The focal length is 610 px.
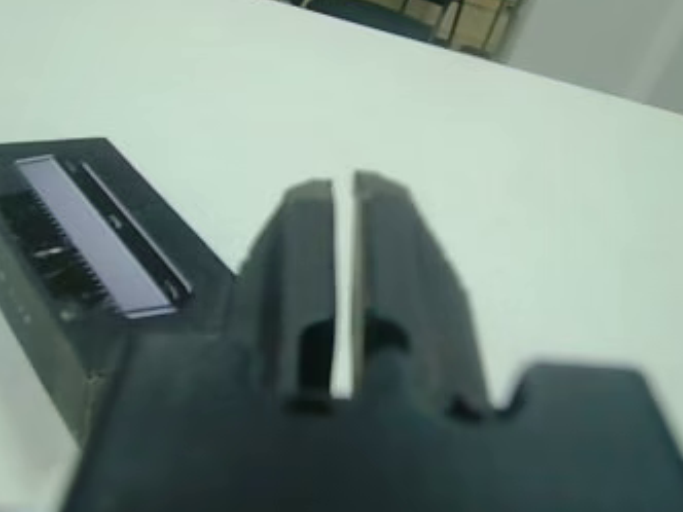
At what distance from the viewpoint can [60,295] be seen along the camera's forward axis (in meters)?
0.15

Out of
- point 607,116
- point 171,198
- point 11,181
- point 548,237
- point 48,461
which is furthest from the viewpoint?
point 607,116

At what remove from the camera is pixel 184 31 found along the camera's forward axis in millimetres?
441

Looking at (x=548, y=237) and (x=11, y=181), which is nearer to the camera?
(x=11, y=181)

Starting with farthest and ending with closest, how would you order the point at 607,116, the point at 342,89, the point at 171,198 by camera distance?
the point at 607,116 → the point at 342,89 → the point at 171,198

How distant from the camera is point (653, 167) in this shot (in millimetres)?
499

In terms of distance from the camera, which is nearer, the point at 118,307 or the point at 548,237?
the point at 118,307

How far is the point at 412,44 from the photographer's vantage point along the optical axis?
0.62m

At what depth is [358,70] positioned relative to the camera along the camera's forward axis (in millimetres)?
489

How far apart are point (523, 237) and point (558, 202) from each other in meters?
0.07

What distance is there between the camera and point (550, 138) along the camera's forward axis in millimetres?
481

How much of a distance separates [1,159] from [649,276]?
30.6 centimetres

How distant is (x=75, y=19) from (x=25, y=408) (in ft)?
1.07

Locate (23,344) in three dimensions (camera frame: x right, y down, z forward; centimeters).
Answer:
(-8.7, 2.4, 16.7)

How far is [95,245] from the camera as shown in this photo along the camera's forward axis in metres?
0.17

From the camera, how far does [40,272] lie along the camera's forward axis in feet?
0.52

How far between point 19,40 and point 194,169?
0.16m

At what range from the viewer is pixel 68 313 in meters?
0.15

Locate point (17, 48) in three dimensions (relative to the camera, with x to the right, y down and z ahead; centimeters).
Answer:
(-18.0, -11.6, 33.4)

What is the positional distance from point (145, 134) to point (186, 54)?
0.439 feet

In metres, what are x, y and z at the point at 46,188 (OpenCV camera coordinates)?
(-0.092, -0.021, 0.189)

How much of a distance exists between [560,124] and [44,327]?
0.48 meters
